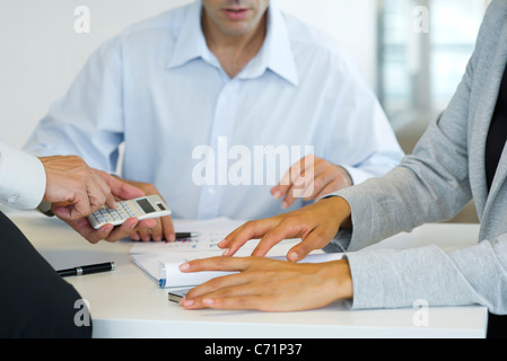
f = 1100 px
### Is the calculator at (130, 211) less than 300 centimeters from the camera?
yes

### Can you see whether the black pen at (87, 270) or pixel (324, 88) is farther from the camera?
pixel (324, 88)

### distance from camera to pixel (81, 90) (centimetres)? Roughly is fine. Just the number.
240

